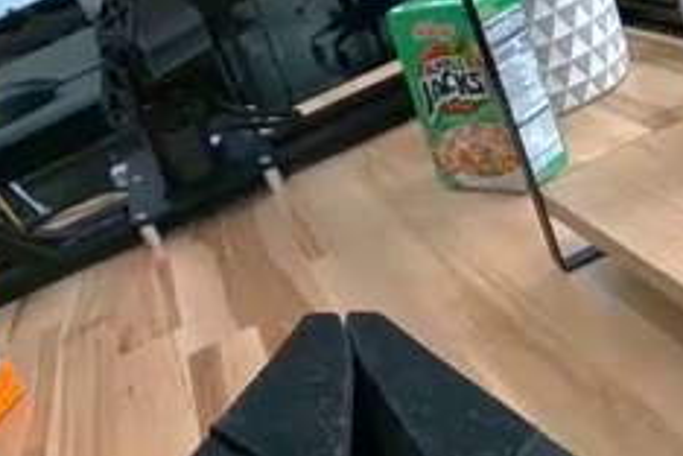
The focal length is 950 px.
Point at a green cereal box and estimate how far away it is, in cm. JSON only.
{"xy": [468, 118], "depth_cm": 58.3}
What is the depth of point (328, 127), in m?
0.807
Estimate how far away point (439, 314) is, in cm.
49.1
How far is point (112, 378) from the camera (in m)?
0.578
